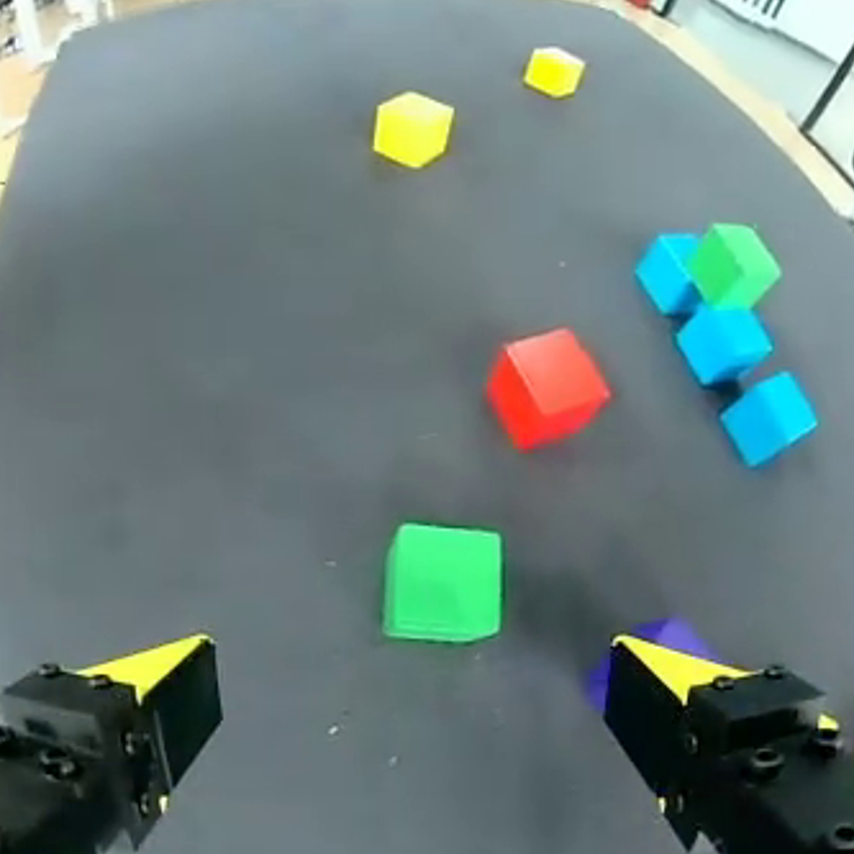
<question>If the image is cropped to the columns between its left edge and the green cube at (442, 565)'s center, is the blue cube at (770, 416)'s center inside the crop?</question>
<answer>No</answer>
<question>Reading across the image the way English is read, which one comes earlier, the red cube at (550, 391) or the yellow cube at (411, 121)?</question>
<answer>The yellow cube</answer>
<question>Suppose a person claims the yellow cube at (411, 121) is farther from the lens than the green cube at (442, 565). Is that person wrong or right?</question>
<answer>Right</answer>
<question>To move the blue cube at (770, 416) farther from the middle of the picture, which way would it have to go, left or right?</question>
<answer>Right</answer>
